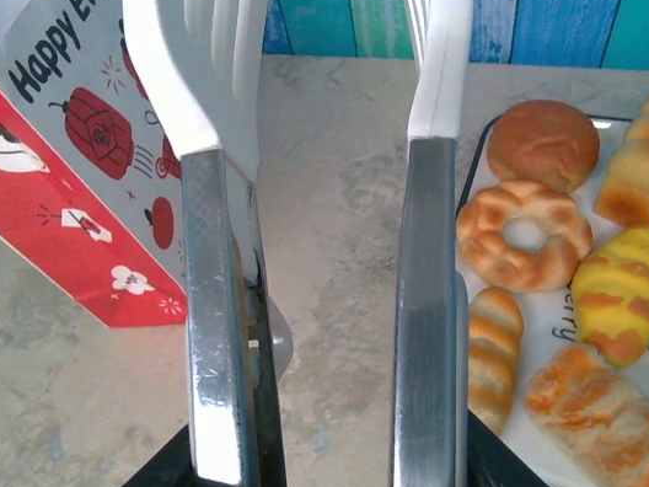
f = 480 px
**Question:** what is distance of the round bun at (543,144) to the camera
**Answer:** 0.409 metres.

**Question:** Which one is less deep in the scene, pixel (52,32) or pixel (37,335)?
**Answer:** Pixel (52,32).

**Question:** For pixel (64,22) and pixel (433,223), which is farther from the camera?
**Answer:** Pixel (64,22).

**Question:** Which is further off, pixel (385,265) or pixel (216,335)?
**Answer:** Pixel (385,265).

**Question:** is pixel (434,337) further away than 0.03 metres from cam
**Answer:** Yes.

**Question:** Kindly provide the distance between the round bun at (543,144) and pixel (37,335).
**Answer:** 0.500 metres.

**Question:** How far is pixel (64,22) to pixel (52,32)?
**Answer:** 0.010 metres.

